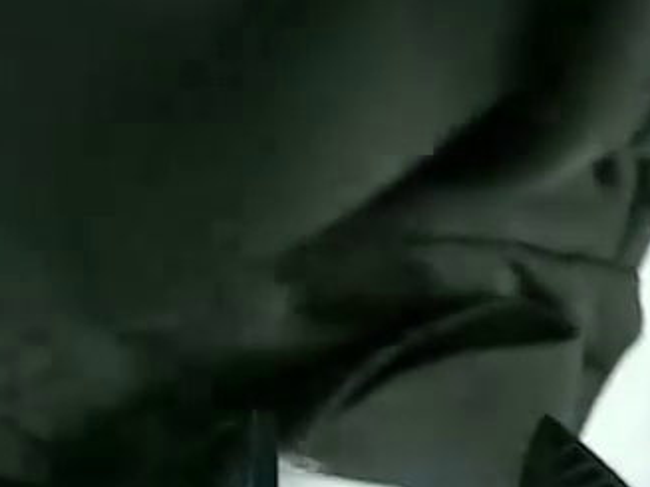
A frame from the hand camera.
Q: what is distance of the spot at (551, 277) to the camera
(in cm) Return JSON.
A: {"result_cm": 14.5}
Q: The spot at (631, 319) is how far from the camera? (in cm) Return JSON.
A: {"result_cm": 15.3}
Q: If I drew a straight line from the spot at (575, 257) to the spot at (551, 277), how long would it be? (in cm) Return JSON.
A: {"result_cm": 0.5}
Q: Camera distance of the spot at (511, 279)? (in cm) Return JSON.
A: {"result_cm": 14.4}
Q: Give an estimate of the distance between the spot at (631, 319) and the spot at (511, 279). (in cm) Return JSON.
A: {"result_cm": 2.5}
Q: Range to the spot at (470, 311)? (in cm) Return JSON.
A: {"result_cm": 14.3}
